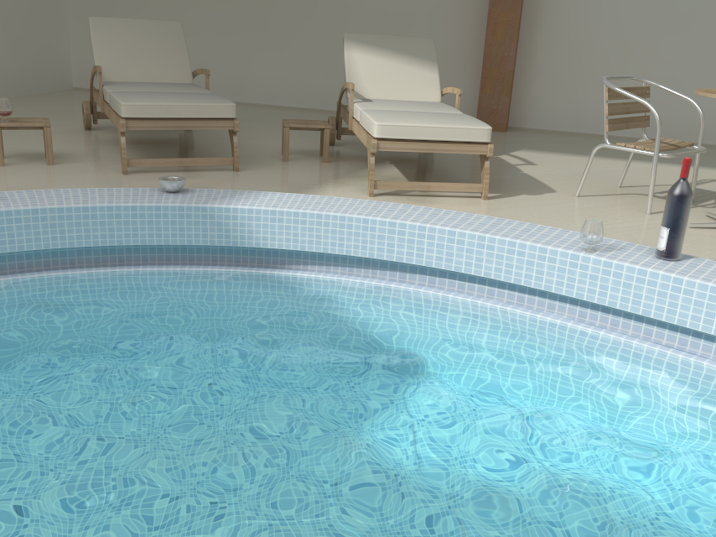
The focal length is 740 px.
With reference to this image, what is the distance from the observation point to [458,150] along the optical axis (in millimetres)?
4342

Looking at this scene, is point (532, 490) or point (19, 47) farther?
point (19, 47)

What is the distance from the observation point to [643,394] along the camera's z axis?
272cm

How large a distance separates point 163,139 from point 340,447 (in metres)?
4.10

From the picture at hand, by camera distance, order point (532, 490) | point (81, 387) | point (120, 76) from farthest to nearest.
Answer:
point (120, 76)
point (81, 387)
point (532, 490)

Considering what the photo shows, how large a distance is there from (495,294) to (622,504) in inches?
63.0

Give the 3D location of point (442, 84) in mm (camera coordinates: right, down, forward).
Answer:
(860, -1876, 7620)

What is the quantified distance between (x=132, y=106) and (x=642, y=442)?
133 inches

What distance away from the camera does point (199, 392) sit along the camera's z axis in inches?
100

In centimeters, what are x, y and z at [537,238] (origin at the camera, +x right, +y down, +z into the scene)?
(82, -14, 340)

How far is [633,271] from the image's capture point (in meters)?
3.10

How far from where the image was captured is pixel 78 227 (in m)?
3.52

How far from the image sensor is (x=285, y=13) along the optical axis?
7791 mm

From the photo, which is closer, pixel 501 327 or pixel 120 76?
pixel 501 327

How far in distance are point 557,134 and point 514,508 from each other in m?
5.90

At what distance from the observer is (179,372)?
2673 mm

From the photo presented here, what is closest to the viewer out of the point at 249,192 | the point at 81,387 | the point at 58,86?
the point at 81,387

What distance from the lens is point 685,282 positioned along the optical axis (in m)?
2.98

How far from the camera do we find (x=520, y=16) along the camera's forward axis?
22.9 ft

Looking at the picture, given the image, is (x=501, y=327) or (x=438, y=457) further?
(x=501, y=327)

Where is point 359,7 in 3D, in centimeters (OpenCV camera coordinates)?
(1, -265, 760)

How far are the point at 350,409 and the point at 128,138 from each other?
399cm

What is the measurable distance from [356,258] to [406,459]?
167 centimetres
